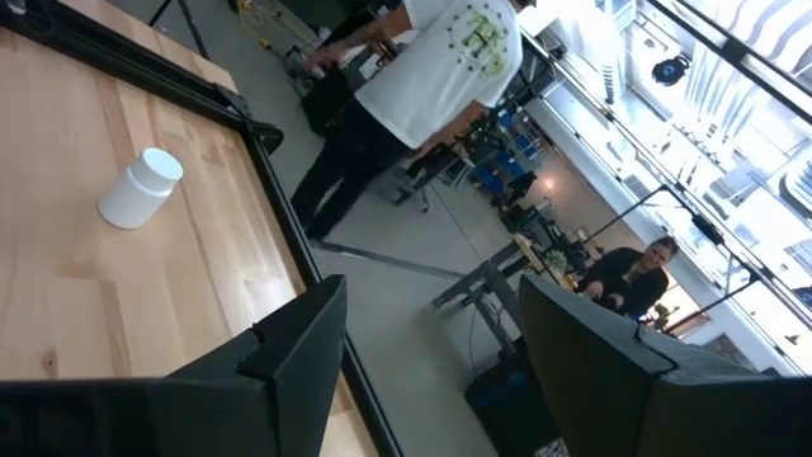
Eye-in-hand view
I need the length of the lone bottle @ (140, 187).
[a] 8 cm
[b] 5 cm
[a]

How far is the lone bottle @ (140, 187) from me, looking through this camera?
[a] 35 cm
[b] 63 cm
[a]

